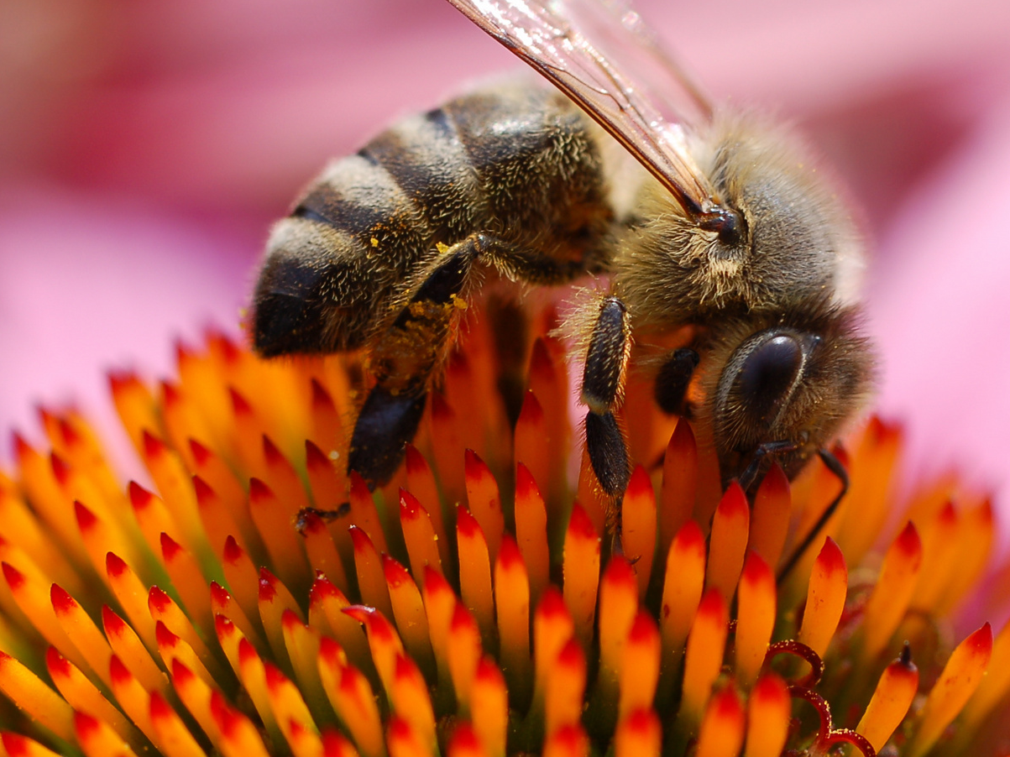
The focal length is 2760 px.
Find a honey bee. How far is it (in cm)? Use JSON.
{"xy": [571, 226], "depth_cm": 5.5}
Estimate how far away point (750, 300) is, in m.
0.053
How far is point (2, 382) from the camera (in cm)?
7.8
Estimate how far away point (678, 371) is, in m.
0.054
